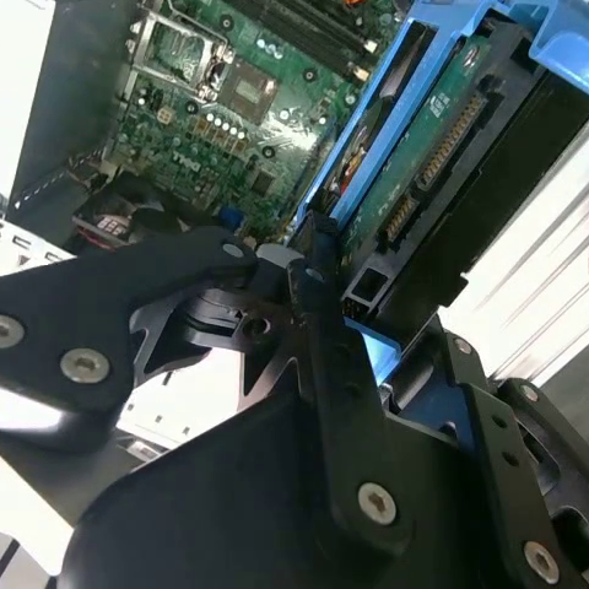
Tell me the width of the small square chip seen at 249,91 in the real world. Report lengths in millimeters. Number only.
40
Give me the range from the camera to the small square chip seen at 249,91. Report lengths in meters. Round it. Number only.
0.40
